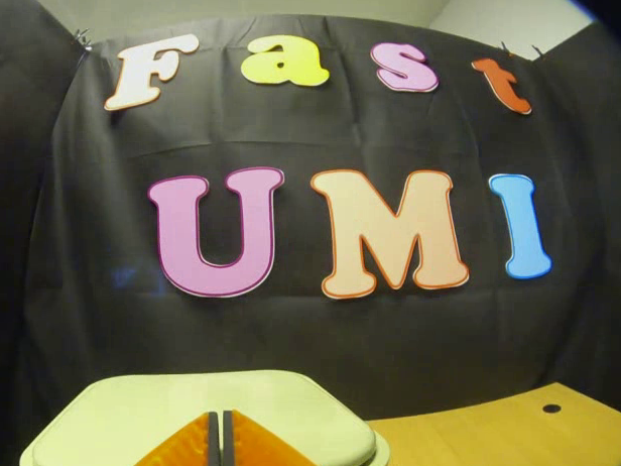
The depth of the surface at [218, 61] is 75.1 cm.
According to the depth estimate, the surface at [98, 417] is 12.7 cm from the camera.
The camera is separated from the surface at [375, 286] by 66.2 cm.
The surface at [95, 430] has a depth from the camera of 11.1 cm.
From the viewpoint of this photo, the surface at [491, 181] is 72.5 cm away.
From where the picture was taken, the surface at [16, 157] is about 49.7 cm away.
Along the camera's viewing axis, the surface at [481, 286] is 68.1 cm out.
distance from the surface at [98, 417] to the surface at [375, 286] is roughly 59.4 cm
